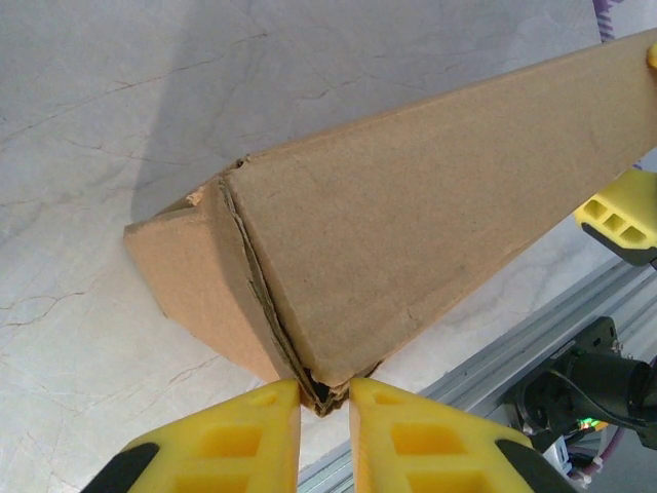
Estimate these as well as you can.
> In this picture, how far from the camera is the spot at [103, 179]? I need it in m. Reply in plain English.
Seen from the camera, the spot at [103, 179] lies at a depth of 0.210 metres.
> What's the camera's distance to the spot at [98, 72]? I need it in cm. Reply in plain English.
From the viewpoint of this photo, the spot at [98, 72] is 21.2 centimetres away.
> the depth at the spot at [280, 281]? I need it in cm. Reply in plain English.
The spot at [280, 281] sits 8.2 centimetres from the camera.
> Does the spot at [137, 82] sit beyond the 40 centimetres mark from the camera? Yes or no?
No.
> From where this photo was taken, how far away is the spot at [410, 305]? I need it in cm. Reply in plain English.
The distance between the lens and the spot at [410, 305] is 9.7 centimetres.
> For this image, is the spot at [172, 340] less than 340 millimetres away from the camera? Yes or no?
Yes.
